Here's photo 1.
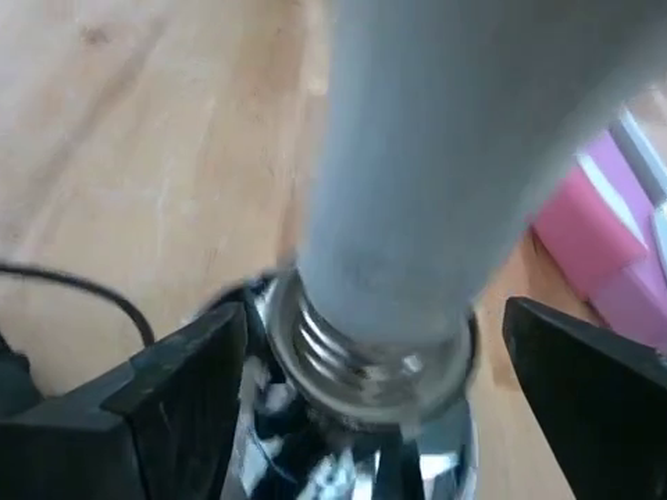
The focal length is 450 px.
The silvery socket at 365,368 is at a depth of 104 mm.
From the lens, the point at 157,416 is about 66 mm away.
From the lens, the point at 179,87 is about 231 mm away.
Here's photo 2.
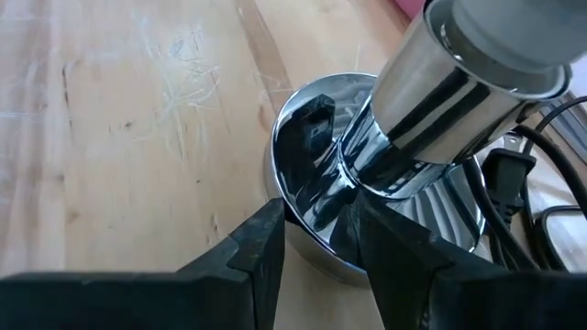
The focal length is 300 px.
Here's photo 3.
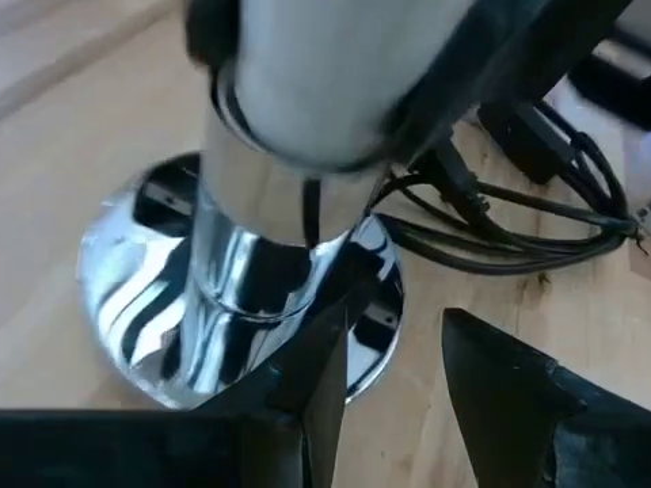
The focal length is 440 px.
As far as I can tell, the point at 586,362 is 183 mm from the camera.
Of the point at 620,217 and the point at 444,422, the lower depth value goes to the point at 444,422.
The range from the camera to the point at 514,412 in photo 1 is 161 mm.
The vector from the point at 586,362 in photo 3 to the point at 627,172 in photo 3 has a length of 159 mm.
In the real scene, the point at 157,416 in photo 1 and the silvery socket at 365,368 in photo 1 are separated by 51 mm, point to point.
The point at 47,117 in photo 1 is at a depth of 201 mm.
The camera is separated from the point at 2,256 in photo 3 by 152 mm.
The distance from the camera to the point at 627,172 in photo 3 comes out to 277 mm.
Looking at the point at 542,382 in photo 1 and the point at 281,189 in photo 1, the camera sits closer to the point at 542,382 in photo 1.
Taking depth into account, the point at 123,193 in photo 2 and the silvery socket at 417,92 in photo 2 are 105 mm apart.
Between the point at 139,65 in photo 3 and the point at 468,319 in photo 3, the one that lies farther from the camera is the point at 139,65 in photo 3.
